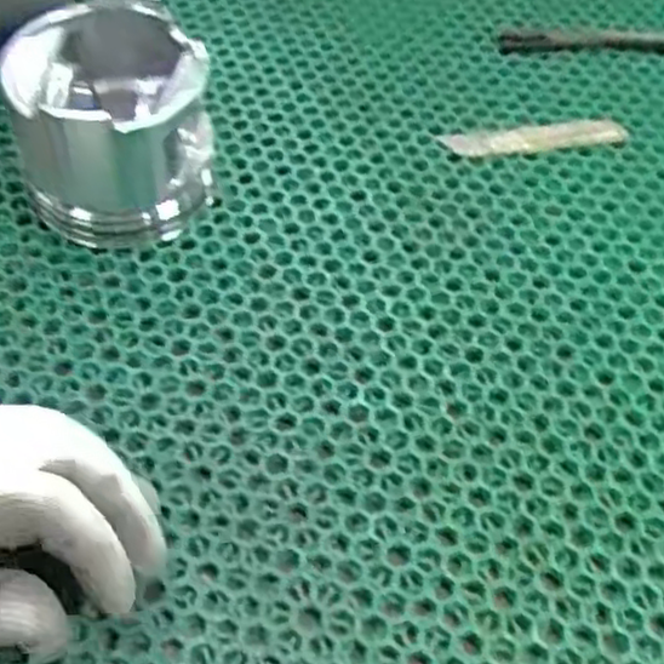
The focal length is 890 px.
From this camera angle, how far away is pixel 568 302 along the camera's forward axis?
0.433 meters

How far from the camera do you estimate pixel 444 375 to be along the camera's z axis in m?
0.400

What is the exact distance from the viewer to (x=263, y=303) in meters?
0.416

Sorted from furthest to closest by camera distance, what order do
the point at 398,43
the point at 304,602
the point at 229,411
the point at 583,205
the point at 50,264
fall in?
1. the point at 398,43
2. the point at 583,205
3. the point at 50,264
4. the point at 229,411
5. the point at 304,602

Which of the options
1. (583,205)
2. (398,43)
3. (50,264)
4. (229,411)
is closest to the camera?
(229,411)

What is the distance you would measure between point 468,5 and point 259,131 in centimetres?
18.4

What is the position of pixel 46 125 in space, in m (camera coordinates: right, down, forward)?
(-0.122, -0.088, 0.377)

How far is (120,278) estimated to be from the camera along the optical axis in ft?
1.376

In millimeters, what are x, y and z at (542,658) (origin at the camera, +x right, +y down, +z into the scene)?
(78, 121, 328)

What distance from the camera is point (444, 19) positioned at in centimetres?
56.0

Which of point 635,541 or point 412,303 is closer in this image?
point 635,541

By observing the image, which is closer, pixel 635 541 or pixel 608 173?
pixel 635 541

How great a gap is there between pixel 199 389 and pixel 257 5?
285 mm

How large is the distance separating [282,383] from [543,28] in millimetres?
311

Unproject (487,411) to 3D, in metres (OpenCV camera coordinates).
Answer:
(0.068, 0.035, 0.391)

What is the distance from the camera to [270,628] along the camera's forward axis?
1.071 ft

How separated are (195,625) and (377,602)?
69 mm

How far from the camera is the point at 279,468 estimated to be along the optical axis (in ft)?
1.206

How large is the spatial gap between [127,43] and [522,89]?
22.6 cm

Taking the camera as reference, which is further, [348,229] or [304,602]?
[348,229]

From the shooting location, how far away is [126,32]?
1.423ft

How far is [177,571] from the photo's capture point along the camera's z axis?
0.336 metres

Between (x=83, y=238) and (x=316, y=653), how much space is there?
0.226 metres
